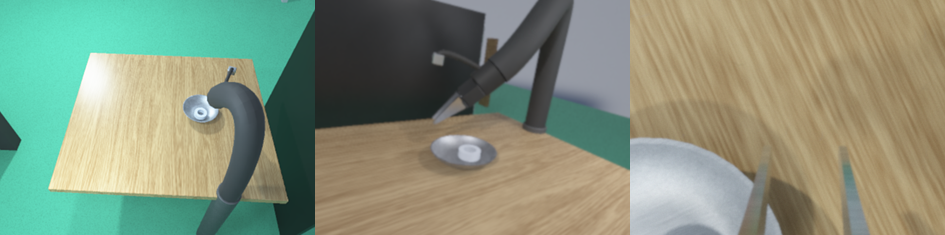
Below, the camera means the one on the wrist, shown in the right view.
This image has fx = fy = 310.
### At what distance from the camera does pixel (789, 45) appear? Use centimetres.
About 22.2 centimetres

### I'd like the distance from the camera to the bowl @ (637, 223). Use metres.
About 0.205 metres

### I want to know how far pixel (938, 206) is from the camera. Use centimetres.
About 21.1 centimetres

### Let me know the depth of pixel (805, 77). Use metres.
About 0.220 metres

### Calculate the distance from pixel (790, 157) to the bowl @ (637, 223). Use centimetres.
About 10.6 centimetres

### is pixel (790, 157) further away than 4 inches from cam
Yes

